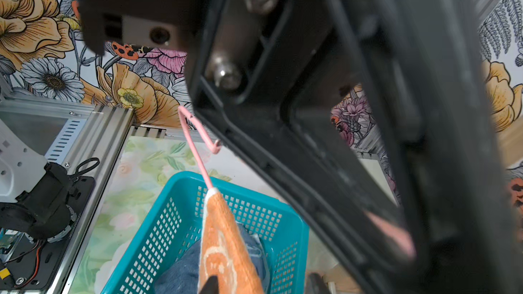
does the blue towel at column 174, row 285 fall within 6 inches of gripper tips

no

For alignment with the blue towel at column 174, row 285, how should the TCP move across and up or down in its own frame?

left by 5.6 inches, then down by 10.6 inches

